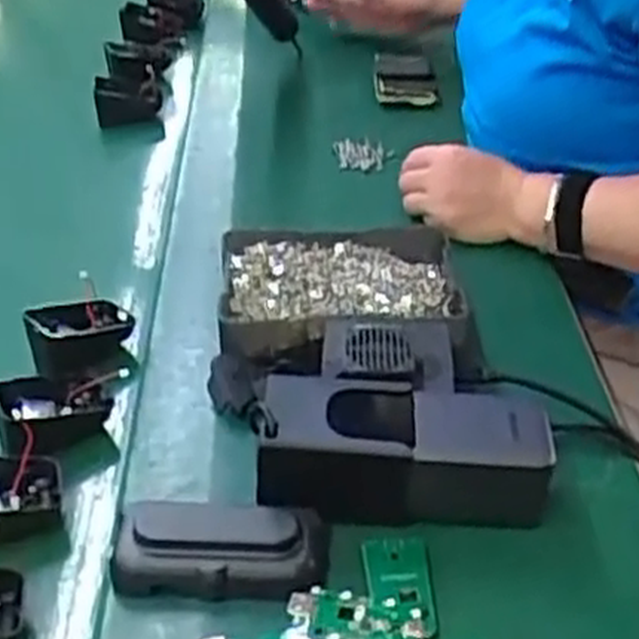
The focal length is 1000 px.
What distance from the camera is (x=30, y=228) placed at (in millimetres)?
1049

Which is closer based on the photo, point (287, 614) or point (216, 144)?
point (287, 614)

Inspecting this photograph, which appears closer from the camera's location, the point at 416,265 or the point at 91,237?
the point at 416,265

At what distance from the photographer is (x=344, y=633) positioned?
18.92 inches

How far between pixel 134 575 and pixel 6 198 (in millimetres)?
616

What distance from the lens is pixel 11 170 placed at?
1.000 meters

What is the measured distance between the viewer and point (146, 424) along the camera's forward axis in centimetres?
61.4

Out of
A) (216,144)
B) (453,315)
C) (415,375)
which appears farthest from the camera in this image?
(216,144)

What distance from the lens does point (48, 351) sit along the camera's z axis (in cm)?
65.9

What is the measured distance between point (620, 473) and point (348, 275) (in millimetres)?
223

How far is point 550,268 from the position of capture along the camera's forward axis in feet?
2.491

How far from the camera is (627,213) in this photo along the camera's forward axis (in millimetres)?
711

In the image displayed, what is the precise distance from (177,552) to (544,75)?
44.5cm

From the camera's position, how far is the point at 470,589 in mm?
537

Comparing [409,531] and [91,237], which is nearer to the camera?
[409,531]

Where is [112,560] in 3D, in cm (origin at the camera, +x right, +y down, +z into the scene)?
(-10.6, 12.4, 52.2)

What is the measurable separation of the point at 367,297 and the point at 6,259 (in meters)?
0.549

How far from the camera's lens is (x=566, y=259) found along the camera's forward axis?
763 millimetres

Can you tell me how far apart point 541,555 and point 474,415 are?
0.086 meters

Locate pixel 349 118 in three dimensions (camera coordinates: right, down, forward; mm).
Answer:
(32, -211, 1038)

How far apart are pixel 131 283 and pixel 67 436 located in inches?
21.43

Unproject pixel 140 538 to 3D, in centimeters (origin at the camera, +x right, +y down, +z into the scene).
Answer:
(-9.0, 11.1, 51.3)

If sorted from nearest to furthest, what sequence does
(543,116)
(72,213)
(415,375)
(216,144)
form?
1. (415,375)
2. (543,116)
3. (216,144)
4. (72,213)
